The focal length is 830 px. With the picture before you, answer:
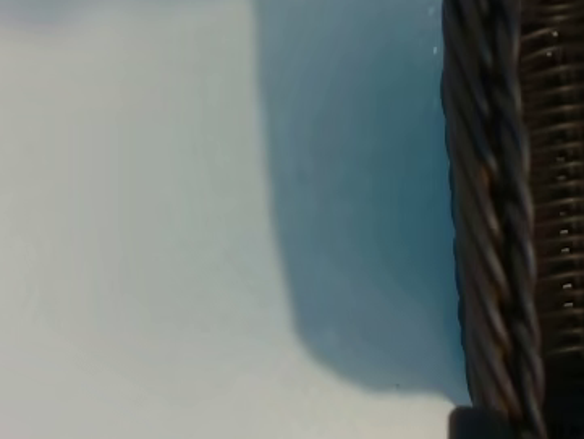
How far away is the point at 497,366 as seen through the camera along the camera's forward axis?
195 millimetres

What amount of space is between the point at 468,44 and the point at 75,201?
13.7 cm

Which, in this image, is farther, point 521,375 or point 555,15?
point 555,15

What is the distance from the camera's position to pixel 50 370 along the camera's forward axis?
27.1 cm

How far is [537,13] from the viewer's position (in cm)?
27.0

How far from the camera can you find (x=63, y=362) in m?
0.271

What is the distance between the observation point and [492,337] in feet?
0.639

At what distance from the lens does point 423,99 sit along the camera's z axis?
0.288m

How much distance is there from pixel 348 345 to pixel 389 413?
0.028 m

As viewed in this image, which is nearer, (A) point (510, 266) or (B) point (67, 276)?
(A) point (510, 266)

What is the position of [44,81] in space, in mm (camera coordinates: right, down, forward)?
(-75, -42, 265)

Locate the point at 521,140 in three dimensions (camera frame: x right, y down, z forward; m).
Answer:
(0.054, -0.019, 0.192)

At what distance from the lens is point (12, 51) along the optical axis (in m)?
0.263

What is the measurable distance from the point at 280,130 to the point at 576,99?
10.2 centimetres

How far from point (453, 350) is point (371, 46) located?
4.36 inches

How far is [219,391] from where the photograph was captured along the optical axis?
0.281 metres

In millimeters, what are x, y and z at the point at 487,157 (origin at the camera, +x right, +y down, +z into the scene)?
(46, -14, 192)

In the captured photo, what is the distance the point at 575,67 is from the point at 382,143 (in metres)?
0.071

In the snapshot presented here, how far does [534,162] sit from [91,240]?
0.482 feet

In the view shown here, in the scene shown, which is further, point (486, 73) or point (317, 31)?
point (317, 31)

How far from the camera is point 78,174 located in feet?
0.881
